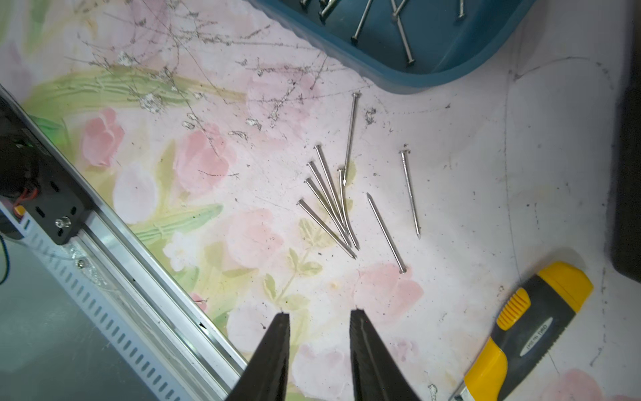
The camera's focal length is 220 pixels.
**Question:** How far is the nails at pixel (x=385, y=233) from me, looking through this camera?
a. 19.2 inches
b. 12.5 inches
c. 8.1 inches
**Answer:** c

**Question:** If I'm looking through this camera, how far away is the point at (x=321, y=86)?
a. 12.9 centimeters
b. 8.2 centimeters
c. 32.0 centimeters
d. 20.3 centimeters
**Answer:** d

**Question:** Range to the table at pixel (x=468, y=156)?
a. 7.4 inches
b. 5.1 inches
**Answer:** a

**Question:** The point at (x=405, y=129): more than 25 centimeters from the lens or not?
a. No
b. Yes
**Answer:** a

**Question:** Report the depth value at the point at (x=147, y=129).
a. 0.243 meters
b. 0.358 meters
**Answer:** a

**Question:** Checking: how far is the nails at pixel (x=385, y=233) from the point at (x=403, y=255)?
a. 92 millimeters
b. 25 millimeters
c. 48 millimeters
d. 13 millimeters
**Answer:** b

